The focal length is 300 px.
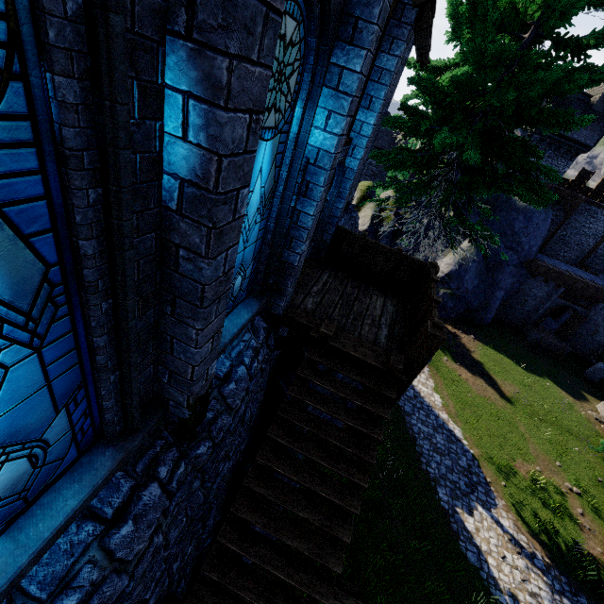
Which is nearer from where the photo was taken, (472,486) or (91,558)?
(91,558)

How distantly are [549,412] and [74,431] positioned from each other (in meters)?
24.8

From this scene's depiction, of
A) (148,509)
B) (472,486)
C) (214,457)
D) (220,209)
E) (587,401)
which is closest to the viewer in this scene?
(220,209)

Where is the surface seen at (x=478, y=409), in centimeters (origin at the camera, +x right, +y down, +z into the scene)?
(1025, 624, 1759)

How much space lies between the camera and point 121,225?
1747 millimetres

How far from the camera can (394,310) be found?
302 inches

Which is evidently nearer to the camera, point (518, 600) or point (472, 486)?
point (518, 600)

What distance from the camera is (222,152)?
1.81m

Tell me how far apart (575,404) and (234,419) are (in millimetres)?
25464

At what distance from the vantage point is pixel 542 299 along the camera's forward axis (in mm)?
25391

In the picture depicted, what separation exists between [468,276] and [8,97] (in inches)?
1053

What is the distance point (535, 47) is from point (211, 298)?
1199 cm

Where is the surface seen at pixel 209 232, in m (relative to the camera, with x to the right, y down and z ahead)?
(-0.64, -0.48, 2.11)

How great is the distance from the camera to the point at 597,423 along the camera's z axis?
19516 millimetres

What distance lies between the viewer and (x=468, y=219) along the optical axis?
8547mm

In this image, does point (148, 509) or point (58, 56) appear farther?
point (148, 509)

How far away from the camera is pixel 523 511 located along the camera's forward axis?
13297 millimetres

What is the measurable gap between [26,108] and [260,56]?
3.85 feet

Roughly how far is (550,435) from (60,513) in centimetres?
2317

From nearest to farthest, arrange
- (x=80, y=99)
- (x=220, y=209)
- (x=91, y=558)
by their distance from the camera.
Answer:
(x=80, y=99) → (x=220, y=209) → (x=91, y=558)

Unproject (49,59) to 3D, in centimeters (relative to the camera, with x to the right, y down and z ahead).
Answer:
(-102, -98, 122)

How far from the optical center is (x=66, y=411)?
88.4 inches

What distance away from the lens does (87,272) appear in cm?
180
